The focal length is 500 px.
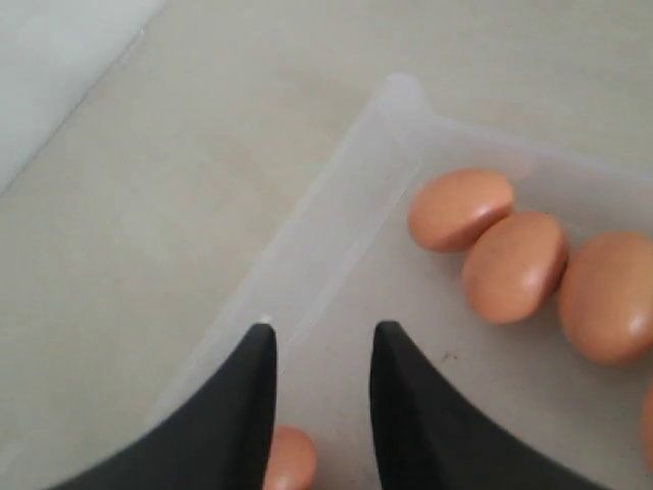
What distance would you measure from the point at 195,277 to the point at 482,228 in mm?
241

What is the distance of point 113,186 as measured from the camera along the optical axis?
545 millimetres

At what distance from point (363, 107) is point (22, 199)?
19.05 inches

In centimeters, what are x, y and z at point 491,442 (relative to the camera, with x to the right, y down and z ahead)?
(2.4, 3.1, 7.2)

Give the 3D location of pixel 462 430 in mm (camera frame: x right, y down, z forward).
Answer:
(20, 30, 75)

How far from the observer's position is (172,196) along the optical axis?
1.576 feet

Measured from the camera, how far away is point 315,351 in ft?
1.04

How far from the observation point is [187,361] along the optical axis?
0.36 m

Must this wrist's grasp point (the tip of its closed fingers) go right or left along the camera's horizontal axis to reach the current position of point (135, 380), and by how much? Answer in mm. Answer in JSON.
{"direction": "left", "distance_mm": 143}

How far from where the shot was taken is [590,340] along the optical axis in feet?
0.70

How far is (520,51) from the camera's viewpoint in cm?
35.3

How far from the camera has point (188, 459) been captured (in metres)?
0.07

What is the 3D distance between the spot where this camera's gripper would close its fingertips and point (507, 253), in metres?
0.15

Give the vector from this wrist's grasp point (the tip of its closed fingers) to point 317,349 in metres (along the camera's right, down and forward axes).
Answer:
(-0.004, 0.048, 0.197)

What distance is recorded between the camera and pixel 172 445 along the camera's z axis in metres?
0.07

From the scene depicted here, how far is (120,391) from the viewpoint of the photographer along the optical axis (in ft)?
1.26

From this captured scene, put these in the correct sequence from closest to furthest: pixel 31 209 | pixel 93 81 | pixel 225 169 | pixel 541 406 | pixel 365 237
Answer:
pixel 541 406 → pixel 365 237 → pixel 225 169 → pixel 31 209 → pixel 93 81

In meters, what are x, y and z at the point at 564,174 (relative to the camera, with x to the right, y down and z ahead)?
(0.137, -0.028, 0.288)

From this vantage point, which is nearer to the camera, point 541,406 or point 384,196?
point 541,406

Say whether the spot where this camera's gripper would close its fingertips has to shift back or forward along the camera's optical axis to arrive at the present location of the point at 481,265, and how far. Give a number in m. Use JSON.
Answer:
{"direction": "forward", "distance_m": 0.131}

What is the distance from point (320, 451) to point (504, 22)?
32.0cm

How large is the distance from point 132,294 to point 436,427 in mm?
407

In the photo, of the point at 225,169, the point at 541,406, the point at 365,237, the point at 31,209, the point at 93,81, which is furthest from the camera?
the point at 93,81

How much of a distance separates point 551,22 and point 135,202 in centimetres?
39.8

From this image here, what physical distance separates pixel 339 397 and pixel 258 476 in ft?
0.67

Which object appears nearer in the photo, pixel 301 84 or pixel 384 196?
pixel 384 196

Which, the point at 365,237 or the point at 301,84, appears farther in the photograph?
the point at 301,84
